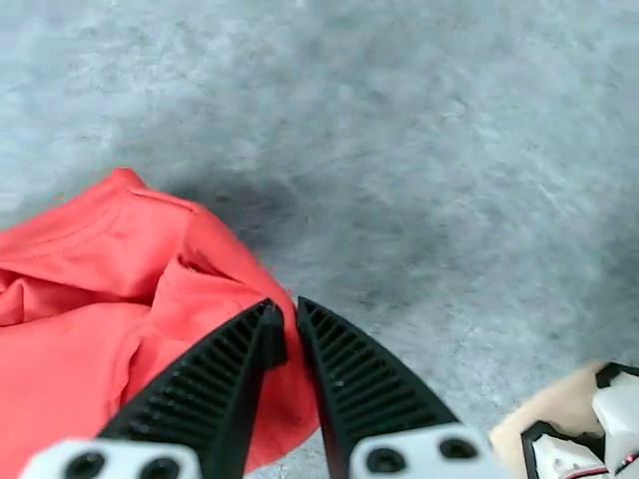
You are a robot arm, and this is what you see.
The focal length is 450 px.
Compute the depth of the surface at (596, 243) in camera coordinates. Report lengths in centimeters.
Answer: about 24.2 cm
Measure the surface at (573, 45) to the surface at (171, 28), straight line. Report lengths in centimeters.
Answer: about 20.9 cm
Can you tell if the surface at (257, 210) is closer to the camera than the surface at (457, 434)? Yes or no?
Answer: no
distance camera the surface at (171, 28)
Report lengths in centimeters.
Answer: about 24.3 cm
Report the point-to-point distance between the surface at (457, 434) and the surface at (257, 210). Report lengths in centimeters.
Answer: about 18.9 cm
